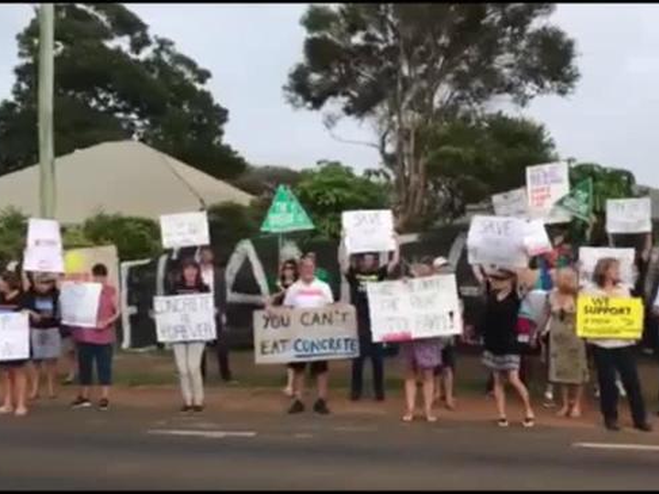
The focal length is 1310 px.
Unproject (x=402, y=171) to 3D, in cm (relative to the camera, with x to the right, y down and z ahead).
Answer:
(232, -241, 4167)

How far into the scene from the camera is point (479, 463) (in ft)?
33.5

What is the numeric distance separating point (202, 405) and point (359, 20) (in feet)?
92.8

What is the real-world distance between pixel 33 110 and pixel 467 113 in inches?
999

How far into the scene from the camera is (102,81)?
61.1 m

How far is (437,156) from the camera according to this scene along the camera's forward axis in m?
36.8

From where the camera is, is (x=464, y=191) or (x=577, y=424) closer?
(x=577, y=424)

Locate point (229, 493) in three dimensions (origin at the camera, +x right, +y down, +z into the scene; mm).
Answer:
(-674, 1658, 8834)

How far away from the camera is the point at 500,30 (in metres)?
41.2

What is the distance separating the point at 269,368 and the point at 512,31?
25.7 metres

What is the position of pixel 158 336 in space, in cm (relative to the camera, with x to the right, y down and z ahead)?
(-187, 98, 1443)

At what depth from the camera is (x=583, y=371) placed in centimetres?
1361

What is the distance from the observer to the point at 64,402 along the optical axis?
15151 millimetres

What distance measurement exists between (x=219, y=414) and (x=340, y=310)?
5.65 feet

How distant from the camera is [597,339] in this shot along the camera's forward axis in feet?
41.7

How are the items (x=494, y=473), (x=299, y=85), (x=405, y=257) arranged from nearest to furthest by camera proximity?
(x=494, y=473) < (x=405, y=257) < (x=299, y=85)

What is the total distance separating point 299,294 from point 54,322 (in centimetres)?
293

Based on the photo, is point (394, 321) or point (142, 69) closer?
point (394, 321)

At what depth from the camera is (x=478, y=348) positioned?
17.5 m

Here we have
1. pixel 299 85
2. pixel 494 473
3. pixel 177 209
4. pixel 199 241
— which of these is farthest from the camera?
pixel 299 85

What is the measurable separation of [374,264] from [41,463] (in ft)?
18.7

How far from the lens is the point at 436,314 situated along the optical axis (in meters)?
13.6

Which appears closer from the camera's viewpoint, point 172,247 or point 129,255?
point 172,247
